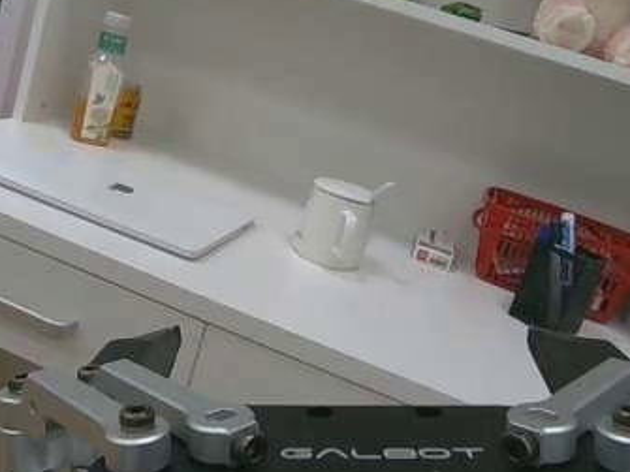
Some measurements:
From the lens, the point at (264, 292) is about 77.8 centimetres away.
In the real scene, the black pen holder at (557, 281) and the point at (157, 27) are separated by 80.1 centimetres, point to point.
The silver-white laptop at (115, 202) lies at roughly 86.5 centimetres from the camera.
